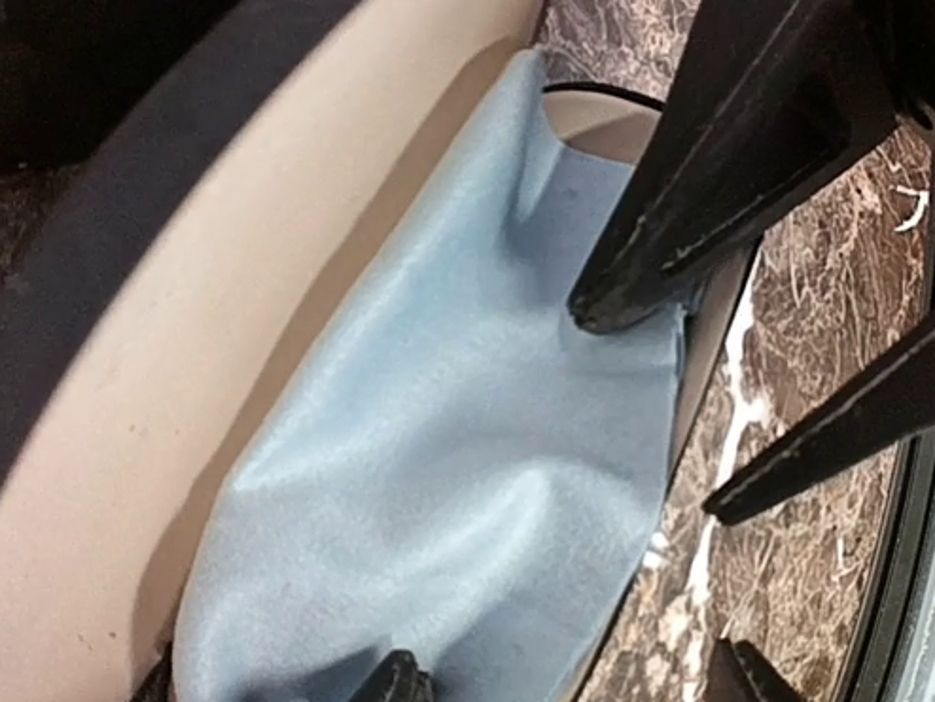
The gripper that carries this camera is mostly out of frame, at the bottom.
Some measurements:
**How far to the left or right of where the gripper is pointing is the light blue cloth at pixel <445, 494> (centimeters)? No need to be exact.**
Probably 2 centimeters left.

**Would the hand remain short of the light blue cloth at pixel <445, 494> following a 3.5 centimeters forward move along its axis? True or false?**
false

